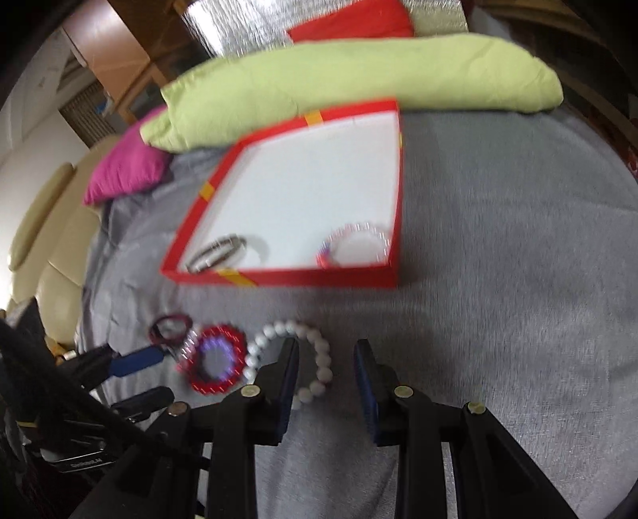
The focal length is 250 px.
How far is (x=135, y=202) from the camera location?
58.0 centimetres

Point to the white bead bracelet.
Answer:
(278, 331)

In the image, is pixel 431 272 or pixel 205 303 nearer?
pixel 431 272

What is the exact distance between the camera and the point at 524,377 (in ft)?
0.326

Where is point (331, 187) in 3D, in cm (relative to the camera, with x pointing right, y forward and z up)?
(0.8, 23.1, 9.3)

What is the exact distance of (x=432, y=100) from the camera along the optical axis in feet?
0.773

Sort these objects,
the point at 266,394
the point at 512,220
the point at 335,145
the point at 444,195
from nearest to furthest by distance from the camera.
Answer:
the point at 266,394 < the point at 512,220 < the point at 444,195 < the point at 335,145

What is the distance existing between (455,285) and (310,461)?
14.9 cm

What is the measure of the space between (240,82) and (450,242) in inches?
16.05

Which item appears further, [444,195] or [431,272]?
[444,195]

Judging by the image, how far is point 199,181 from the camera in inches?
16.92

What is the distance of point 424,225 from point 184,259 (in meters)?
0.278

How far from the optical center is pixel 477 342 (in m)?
0.123

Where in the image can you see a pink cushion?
(123, 171)

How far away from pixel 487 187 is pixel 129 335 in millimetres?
479

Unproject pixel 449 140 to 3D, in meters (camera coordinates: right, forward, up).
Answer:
(0.144, 0.220, 0.162)

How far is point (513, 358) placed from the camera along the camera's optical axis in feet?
0.355

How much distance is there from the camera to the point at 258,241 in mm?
234

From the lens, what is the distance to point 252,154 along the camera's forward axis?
0.353 metres
